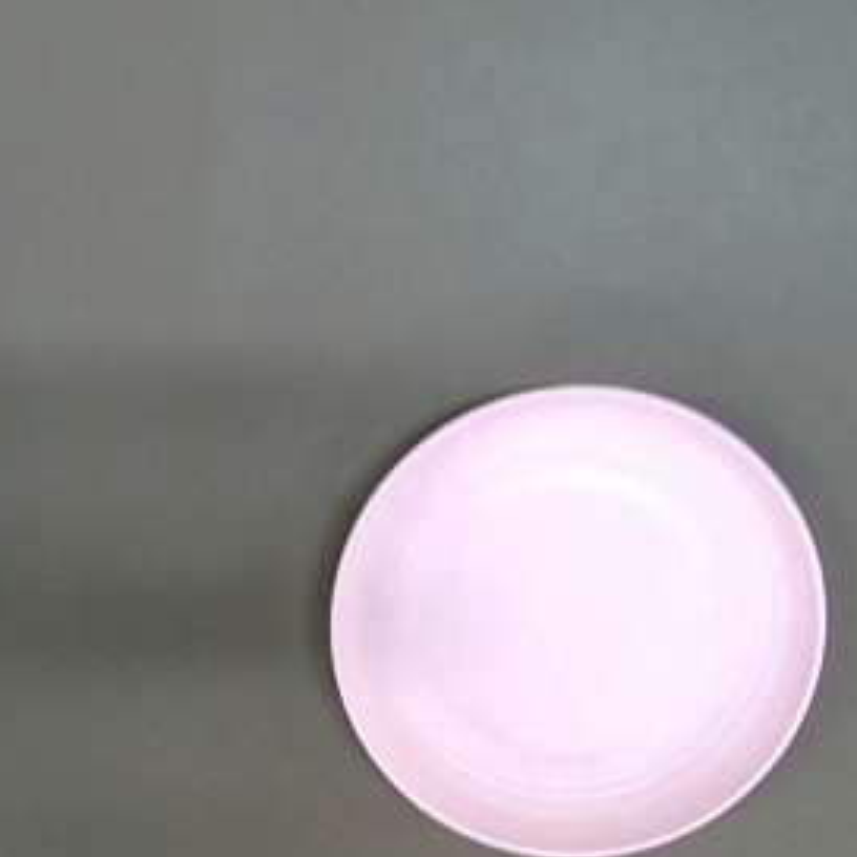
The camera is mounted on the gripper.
Q: How wide must the gripper open to fit around the pink plate in centimetres? Round it.
A: 20
Q: From where this photo was taken, how far away is the pink plate in centimetres? Round it.
A: 50
